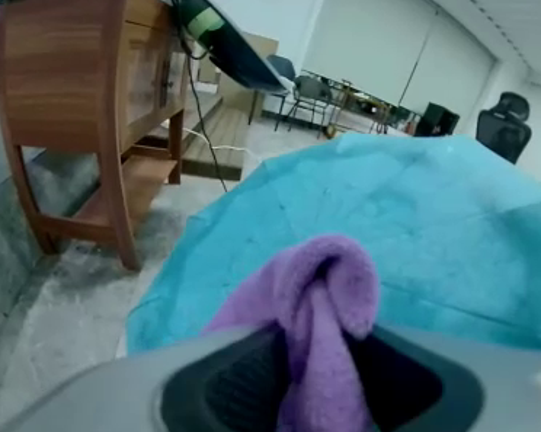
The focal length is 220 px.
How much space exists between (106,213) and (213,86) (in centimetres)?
252.6

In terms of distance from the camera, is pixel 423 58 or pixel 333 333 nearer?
pixel 333 333

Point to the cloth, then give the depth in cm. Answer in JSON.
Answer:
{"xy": [326, 316], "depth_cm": 7.6}

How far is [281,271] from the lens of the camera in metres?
0.089

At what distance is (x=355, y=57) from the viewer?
2537 mm

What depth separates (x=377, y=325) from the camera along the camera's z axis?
0.071 meters

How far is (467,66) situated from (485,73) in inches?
21.77

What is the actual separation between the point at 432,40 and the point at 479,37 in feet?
3.487

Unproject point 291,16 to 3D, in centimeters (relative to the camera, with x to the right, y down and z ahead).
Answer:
(15.5, -244.2, 212.8)

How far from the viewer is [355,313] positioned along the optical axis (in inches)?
2.82

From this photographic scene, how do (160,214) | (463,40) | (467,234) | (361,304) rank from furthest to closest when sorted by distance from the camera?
(463,40)
(160,214)
(467,234)
(361,304)

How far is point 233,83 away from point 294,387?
117.65 inches

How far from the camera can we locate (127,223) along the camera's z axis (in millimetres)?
569

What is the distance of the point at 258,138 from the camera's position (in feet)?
6.671

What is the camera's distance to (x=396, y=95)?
112.64 inches

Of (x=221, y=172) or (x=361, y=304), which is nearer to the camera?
(x=361, y=304)

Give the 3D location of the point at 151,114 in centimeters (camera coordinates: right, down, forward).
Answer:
(-36.4, -29.9, 60.5)

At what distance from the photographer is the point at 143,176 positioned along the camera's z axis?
0.897 m
